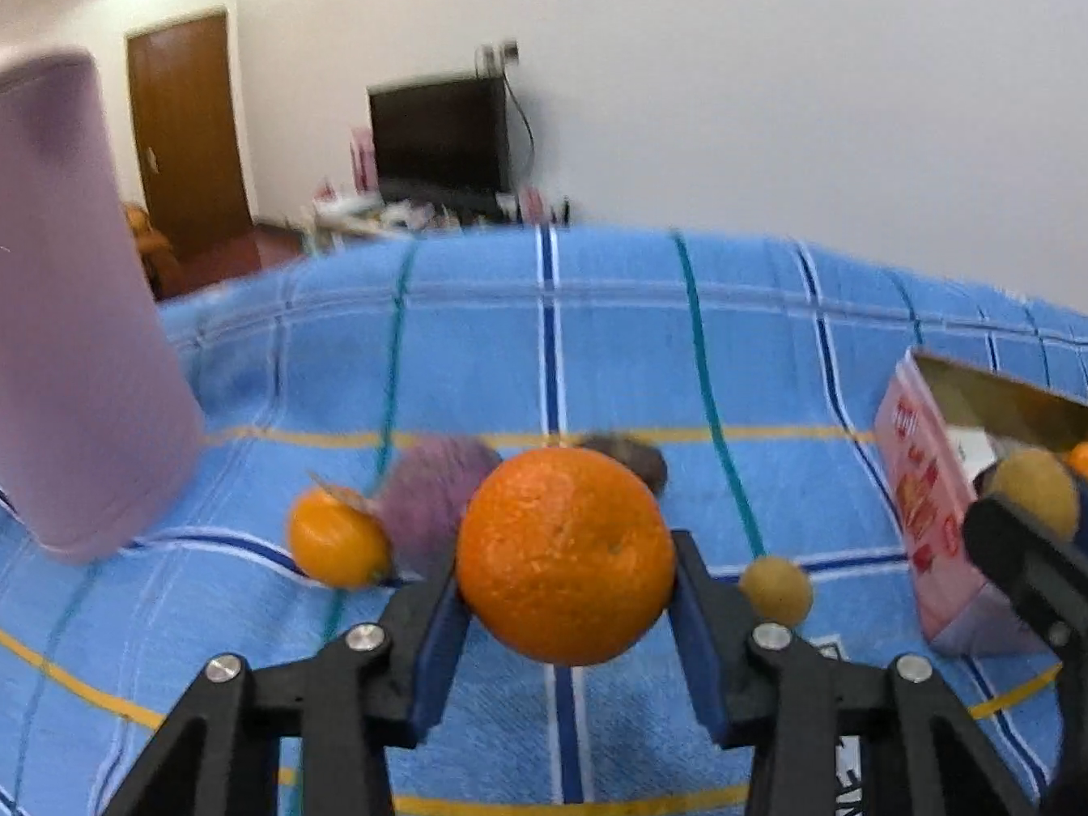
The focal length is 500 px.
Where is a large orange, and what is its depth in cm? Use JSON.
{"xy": [563, 542], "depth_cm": 8.7}
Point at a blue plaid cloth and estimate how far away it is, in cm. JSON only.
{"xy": [558, 791], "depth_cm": 11.0}
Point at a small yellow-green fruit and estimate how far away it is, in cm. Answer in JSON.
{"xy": [778, 590], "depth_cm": 14.4}
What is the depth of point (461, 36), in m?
1.42
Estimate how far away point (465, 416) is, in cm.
23.1
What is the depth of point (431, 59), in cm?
155.4
